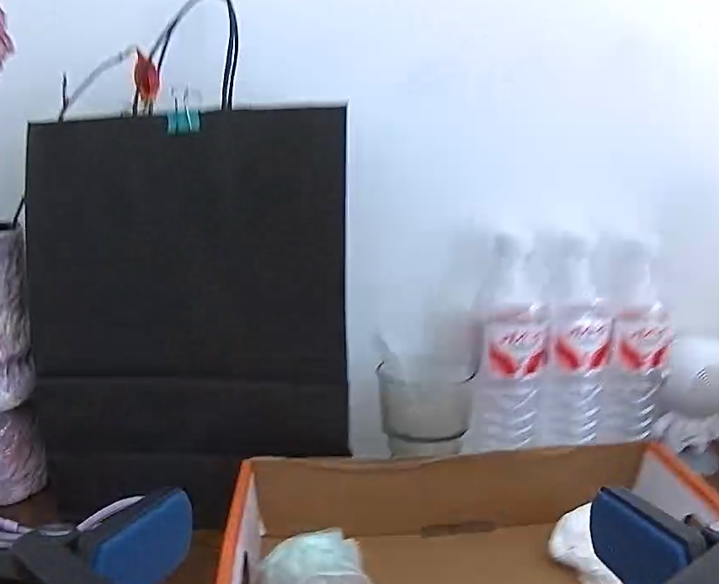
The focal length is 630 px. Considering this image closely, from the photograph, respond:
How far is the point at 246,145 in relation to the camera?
430 millimetres

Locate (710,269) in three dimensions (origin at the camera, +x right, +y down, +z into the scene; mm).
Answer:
(360, -28, 579)

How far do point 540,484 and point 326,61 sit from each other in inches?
15.58

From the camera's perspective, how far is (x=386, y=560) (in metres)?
0.44

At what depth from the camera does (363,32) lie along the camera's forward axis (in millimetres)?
516

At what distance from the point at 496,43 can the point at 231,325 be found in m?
0.33

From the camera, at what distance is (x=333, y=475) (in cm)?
45.6

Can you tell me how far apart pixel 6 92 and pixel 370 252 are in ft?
1.24

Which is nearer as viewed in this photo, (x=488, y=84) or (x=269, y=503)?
(x=269, y=503)

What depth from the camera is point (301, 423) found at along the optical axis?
0.47 m

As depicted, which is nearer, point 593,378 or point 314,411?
point 314,411

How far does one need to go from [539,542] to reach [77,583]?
0.44 metres

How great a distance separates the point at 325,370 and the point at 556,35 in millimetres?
362

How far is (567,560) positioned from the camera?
0.41 metres

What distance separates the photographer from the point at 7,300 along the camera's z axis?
464 millimetres

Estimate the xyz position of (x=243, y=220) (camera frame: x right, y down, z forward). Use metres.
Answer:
(-0.082, -0.051, 0.438)

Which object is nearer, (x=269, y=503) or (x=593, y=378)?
(x=269, y=503)

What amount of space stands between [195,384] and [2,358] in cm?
17.4

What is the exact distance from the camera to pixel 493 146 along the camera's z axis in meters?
0.54

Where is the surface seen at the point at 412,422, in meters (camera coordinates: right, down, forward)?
(0.044, 0.108, 0.518)

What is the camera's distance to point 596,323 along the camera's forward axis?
529mm
